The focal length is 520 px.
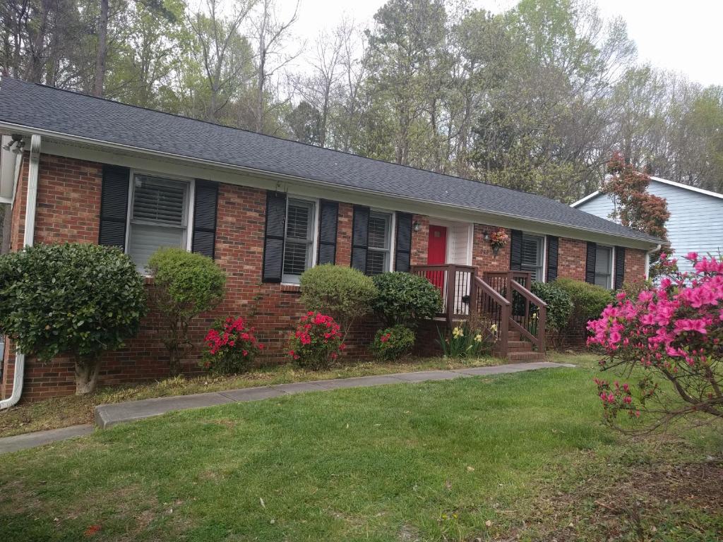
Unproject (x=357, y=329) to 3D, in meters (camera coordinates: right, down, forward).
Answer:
(-0.07, 1.07, 9.45)

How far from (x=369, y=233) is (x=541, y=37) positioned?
76.3ft

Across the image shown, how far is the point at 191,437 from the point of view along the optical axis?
4363 millimetres

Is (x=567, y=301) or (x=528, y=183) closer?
(x=567, y=301)

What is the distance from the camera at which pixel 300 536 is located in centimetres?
280

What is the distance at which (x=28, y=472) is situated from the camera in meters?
3.78

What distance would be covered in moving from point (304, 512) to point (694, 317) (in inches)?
93.2

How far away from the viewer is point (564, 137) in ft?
81.2

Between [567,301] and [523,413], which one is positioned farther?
[567,301]

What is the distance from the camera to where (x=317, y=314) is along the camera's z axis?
24.9 ft

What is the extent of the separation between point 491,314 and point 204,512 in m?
7.68

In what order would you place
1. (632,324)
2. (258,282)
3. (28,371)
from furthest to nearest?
(258,282), (28,371), (632,324)

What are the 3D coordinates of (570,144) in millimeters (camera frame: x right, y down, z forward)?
(10196, -6193, 25234)

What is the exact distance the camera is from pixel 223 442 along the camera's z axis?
4.22 m

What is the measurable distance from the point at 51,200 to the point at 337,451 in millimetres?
5282

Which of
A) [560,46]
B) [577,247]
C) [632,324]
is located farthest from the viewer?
[560,46]

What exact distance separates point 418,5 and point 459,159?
23.4 ft

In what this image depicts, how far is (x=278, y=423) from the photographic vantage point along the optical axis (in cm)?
466

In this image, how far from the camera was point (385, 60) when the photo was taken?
76.7 ft

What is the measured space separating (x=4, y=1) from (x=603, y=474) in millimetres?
20382

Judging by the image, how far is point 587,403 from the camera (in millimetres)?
5367

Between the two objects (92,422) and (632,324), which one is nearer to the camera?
(632,324)

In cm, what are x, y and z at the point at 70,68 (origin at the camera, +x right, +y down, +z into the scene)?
(-1018, -709, 1805)
